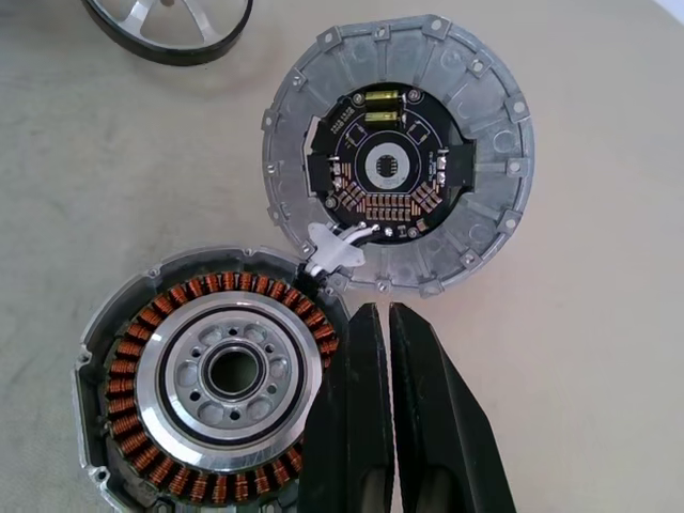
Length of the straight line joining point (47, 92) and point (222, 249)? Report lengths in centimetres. around 13.9 centimeters
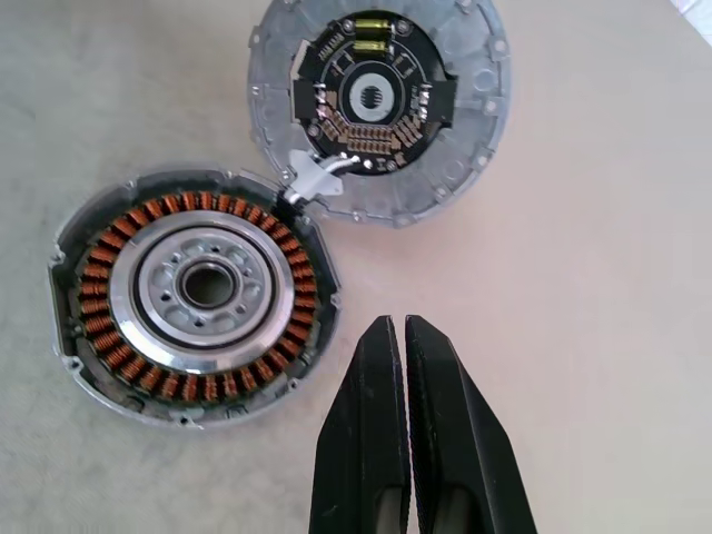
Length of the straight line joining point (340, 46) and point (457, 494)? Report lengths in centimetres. around 13.1 centimeters
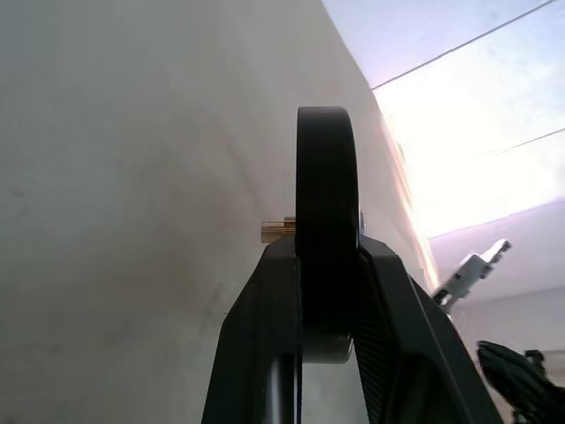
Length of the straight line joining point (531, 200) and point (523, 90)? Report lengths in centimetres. around 36.5 centimeters
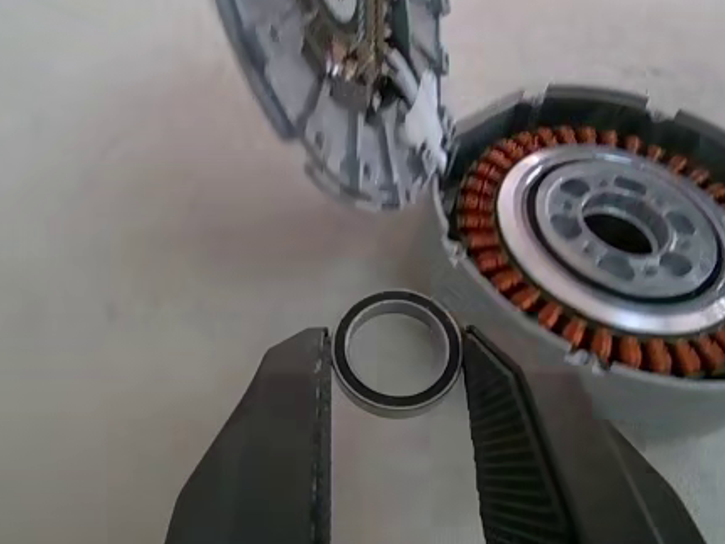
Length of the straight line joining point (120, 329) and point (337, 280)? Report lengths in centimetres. around 5.4 centimeters
